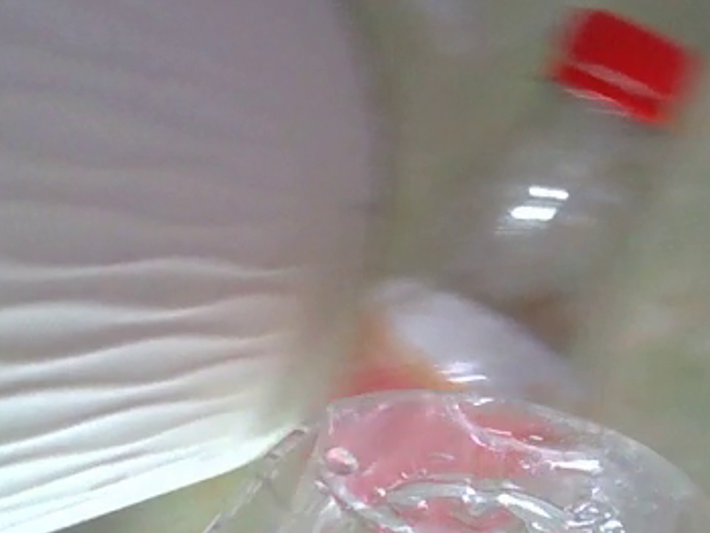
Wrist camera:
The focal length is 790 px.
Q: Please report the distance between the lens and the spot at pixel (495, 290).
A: Estimated at 232 mm.
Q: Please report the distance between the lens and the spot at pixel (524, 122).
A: Estimated at 228 mm.
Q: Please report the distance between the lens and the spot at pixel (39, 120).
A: Estimated at 167 mm.
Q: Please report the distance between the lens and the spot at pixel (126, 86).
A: Estimated at 183 mm.
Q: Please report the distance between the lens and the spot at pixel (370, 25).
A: Estimated at 264 mm.
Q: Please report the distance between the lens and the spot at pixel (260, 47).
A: Estimated at 224 mm.
